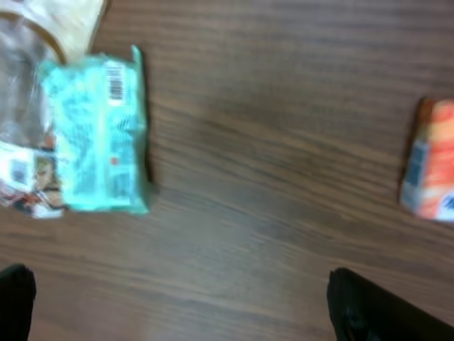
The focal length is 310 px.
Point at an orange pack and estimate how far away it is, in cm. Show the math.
Location: (450, 175)
Edge pixels: (445, 98), (445, 221)
Size in the image = 221 - 98 = 123 px
Actual size: about 7.6 cm
Depth = focal length * actual size / size in the image = 310 * 7.6 / 123 = 19.2 cm
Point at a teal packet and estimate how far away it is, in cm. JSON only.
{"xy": [96, 133], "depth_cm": 23.6}
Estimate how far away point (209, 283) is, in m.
0.281
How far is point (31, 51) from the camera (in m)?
0.217
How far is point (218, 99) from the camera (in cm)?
22.4
